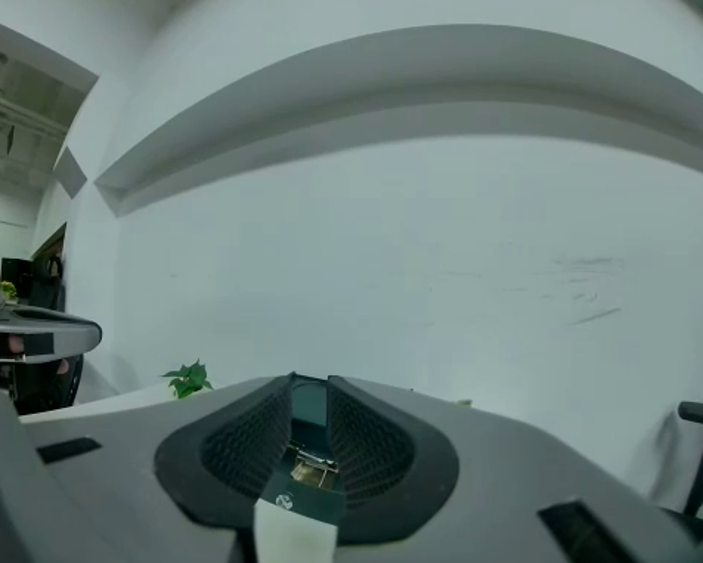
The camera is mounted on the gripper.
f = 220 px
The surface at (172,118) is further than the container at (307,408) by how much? 2.9 inches, approximately.
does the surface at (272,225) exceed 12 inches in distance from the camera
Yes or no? Yes.
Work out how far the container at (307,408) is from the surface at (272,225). I'd say 15.4 inches.
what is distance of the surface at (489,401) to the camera Close to 14.8 inches.
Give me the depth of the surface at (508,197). Roughly 15.1 inches from the viewpoint.
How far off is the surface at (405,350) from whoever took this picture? Its depth is about 16.3 inches.
